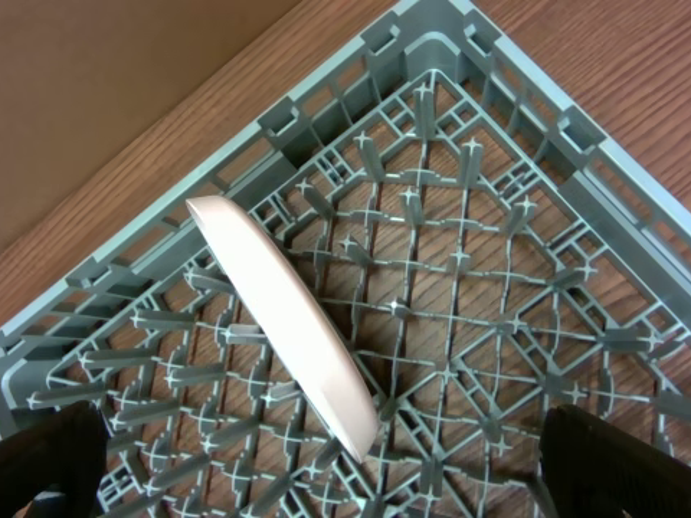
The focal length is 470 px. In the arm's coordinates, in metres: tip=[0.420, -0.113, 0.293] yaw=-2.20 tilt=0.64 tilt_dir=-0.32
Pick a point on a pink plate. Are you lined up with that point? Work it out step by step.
Pink plate: pixel (284, 324)
Where the gripper would land if it went straight down: (402, 363)
Error right in the image ≈ -0.039 m
Error up in the image ≈ 0.023 m
Image right, in the arm's axes = (cos(yaw), sin(yaw)) = (cos(-2.20), sin(-2.20)) = (-0.589, -0.808)
Image up, in the arm's axes = (-sin(yaw), cos(yaw)) = (0.808, -0.589)
Move = error right × image right + error up × image up = -0.039 × (-0.589, -0.808) + 0.023 × (0.808, -0.589) = (0.042, 0.018) m
Goal = tip + move = (0.420, -0.113) + (0.042, 0.018) = (0.462, -0.095) m
Distance to move = √(0.042² + 0.018²) = 0.046 m
Lined up (within 0.02 m)? 0.046 ≥ 0.02, so no
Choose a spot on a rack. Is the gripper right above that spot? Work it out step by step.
Rack: pixel (498, 288)
Where the gripper would land if it went straight down: (402, 363)
Error right in the image ≈ 0.075 m
Error up in the image ≈ 0.057 m
Image right, in the arm's axes = (cos(yaw), sin(yaw)) = (cos(-2.20), sin(-2.20)) = (-0.589, -0.808)
Image up, in the arm's axes = (-sin(yaw), cos(yaw)) = (0.808, -0.589)
Move = error right × image right + error up × image up = 0.075 × (-0.589, -0.808) + 0.057 × (0.808, -0.589) = (0.002, -0.094) m
Goal = tip + move = (0.420, -0.113) + (0.002, -0.094) = (0.422, -0.207) m
Distance to move = √(0.002² + (-0.094)²) = 0.094 m
Lined up (within 0.02 m)? 0.094 ≥ 0.02, so no
